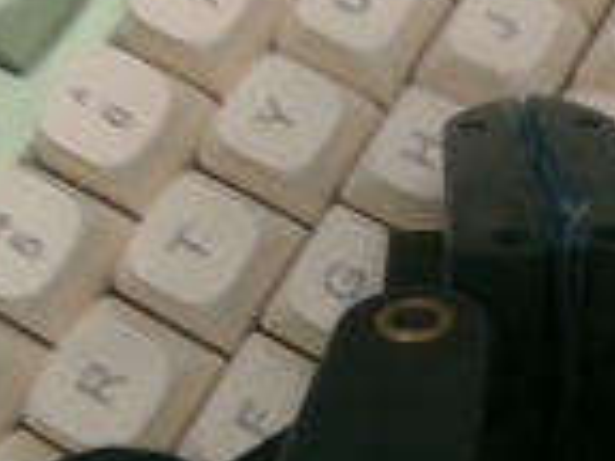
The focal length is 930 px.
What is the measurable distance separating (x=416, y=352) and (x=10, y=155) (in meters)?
0.07

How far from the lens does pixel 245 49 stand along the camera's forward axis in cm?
12.4

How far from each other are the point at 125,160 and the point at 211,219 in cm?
1.3

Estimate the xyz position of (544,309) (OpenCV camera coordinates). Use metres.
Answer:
(0.021, 0.007, 0.080)

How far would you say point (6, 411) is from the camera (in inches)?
4.53

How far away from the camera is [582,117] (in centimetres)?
10.0

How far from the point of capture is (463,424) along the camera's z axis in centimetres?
6.4

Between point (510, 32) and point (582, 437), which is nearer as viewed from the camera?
point (582, 437)

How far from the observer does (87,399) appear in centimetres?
11.2

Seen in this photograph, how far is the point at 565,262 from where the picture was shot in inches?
3.12

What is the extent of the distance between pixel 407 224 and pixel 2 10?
61 mm

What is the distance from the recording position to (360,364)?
0.235 ft

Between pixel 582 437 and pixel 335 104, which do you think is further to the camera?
pixel 335 104

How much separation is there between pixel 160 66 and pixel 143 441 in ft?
0.16

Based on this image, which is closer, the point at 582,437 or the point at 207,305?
the point at 582,437

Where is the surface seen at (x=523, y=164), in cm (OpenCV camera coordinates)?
(2.2, -0.7, 9.2)

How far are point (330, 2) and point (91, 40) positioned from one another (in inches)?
1.31

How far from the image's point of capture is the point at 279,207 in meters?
0.12

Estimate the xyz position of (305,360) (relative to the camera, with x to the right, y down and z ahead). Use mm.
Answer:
(0, 15, 109)

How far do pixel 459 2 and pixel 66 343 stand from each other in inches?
2.53

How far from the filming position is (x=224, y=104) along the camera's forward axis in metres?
0.12
